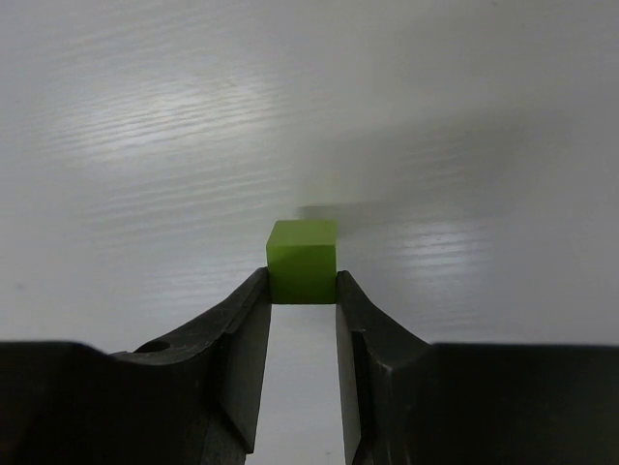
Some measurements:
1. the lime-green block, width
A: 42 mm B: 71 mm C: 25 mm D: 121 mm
C
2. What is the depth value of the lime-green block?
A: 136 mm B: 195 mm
A
